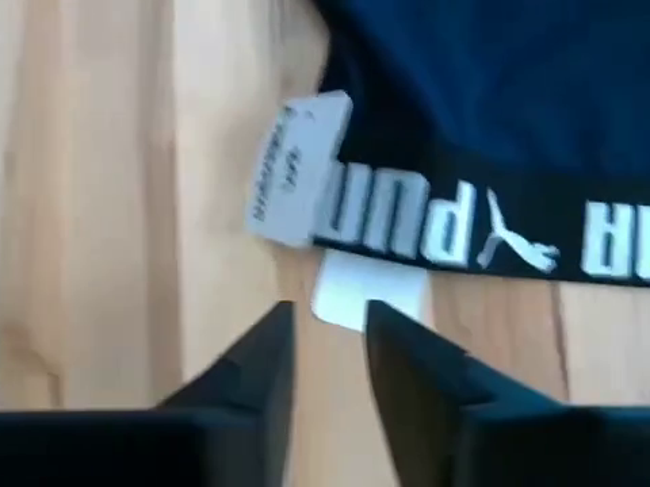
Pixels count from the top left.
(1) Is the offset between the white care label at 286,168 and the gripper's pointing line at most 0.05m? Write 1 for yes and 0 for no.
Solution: 1
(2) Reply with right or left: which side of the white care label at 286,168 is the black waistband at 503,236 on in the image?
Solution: Right
